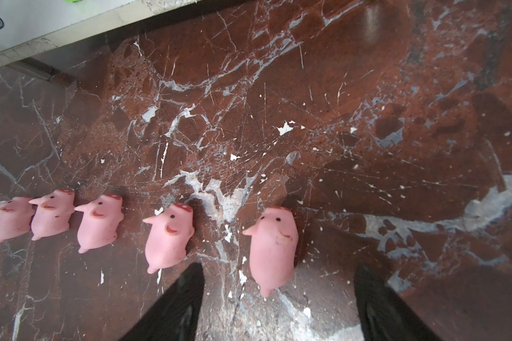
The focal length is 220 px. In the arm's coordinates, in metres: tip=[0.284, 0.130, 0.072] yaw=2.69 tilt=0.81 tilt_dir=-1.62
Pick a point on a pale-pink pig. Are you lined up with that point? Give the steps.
Pale-pink pig: at (172, 230)
Spot straight below the gripper: (309, 248)
Offset right in the image ≈ -0.099 m
Offset up in the image ≈ 0.011 m
Image right, in the arm's axes = (cos(yaw), sin(yaw)) = (cos(2.69), sin(2.69)) = (-0.900, 0.436)
Image up, in the arm's axes = (-sin(yaw), cos(yaw)) = (-0.436, -0.900)
Move = offset right × image right + offset up × image up = -0.099 × (-0.900, 0.436) + 0.011 × (-0.436, -0.900) = (0.084, -0.053) m
Target = tip + move = (0.284, 0.130) + (0.084, -0.053) = (0.368, 0.077) m
Length of the move = √(0.084² + (-0.053)²) = 0.099 m
Lined up (within 0.02 m)? 0.099 ≥ 0.02, so no
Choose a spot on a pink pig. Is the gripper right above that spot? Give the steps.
Pink pig: at (274, 230)
Spot straight below the gripper: (309, 248)
Offset right in the image ≈ -0.015 m
Offset up in the image ≈ 0.014 m
Image right, in the arm's axes = (cos(yaw), sin(yaw)) = (cos(2.69), sin(2.69)) = (-0.900, 0.436)
Image up, in the arm's axes = (-sin(yaw), cos(yaw)) = (-0.436, -0.900)
Move = offset right × image right + offset up × image up = -0.015 × (-0.900, 0.436) + 0.014 × (-0.436, -0.900) = (0.007, -0.019) m
Target = tip + move = (0.284, 0.130) + (0.007, -0.019) = (0.291, 0.111) m
Length of the move = √(0.007² + (-0.019)²) = 0.02025 m
Lined up (within 0.02 m)? 0.02025 ≥ 0.02, so no
